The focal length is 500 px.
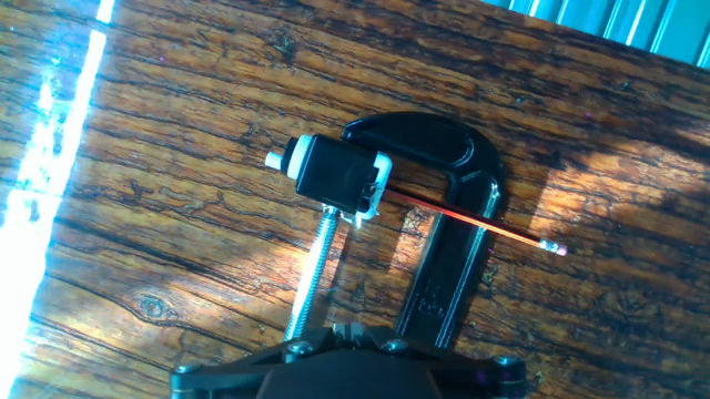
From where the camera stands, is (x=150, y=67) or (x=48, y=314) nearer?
(x=150, y=67)

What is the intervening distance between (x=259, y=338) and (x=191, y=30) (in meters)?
0.262

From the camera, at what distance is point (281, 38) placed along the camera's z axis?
400 mm

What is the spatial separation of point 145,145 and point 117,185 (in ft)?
0.138

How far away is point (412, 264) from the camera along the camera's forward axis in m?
0.421

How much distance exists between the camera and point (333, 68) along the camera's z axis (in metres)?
0.402

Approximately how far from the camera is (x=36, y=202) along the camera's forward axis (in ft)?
1.387

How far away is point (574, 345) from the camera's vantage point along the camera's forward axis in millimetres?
425

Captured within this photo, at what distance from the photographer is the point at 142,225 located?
42.3 centimetres

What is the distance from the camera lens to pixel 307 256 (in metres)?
0.423

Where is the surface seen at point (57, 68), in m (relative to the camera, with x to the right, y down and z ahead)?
(-0.244, -0.103, 0.408)

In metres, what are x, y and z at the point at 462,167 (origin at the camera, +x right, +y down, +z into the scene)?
(0.081, -0.021, 0.391)

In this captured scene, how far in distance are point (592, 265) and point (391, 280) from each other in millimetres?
167

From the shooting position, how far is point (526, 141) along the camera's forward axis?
0.405m

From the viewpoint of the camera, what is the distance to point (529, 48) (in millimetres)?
396

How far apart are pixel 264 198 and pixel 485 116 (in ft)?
0.632

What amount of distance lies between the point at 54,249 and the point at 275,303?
7.58 inches

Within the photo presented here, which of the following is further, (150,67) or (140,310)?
(140,310)

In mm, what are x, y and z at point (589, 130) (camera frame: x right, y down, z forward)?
(185, -52, 402)

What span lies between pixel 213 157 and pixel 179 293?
0.396ft

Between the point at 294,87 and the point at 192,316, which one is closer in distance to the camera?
the point at 294,87
